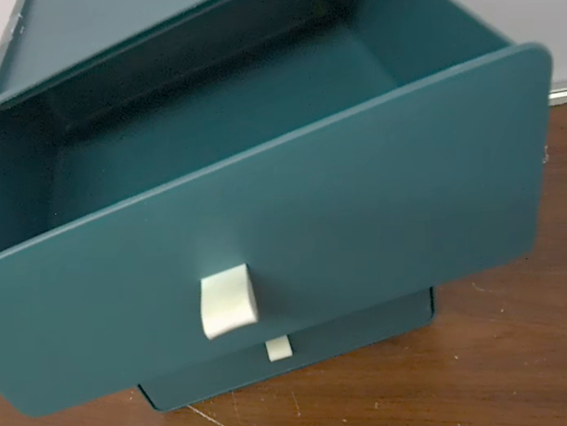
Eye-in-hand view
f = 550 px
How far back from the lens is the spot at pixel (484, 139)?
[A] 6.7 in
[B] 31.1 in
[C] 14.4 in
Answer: [A]
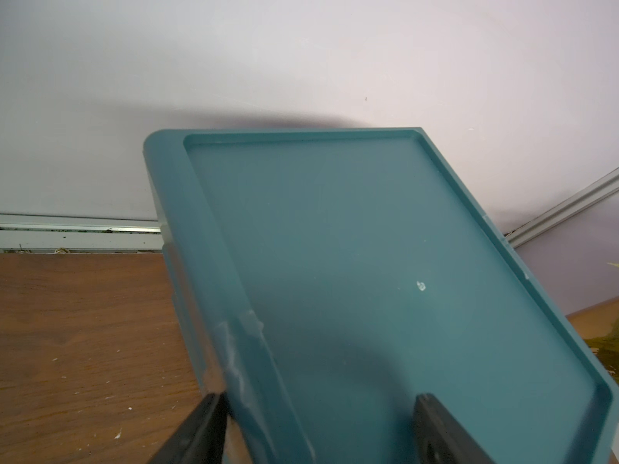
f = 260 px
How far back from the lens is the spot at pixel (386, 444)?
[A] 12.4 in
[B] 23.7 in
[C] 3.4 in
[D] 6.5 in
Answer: [C]
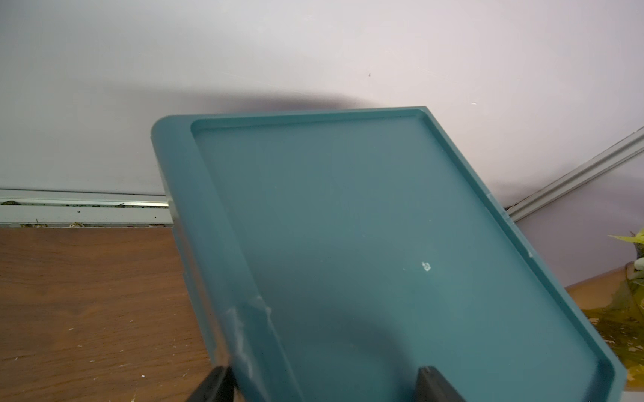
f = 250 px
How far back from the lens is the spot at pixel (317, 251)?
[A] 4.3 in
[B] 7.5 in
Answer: [A]
